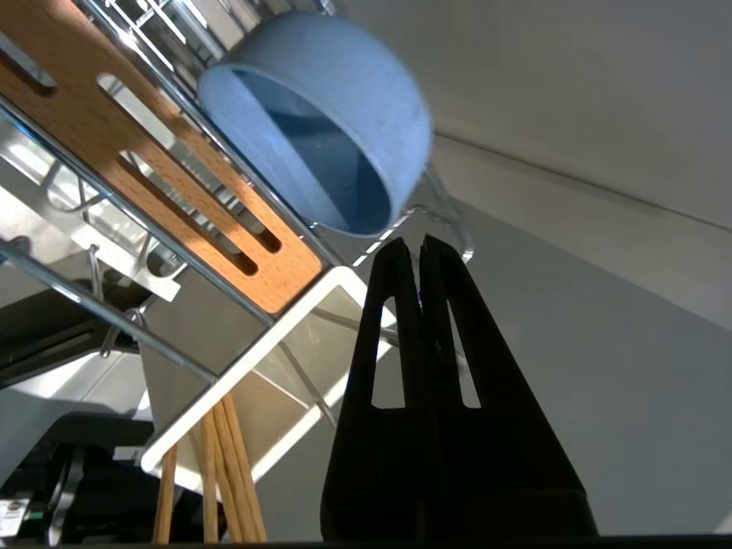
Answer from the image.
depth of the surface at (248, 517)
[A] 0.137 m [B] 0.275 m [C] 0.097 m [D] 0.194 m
B
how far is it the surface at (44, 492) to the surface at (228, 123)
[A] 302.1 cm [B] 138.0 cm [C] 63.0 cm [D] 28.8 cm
C
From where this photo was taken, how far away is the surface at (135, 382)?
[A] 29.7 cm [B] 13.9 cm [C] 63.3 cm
C
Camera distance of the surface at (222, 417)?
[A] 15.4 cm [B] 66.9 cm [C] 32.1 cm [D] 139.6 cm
C
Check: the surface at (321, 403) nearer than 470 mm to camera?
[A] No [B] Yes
B
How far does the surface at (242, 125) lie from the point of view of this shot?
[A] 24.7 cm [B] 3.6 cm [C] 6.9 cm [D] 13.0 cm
A
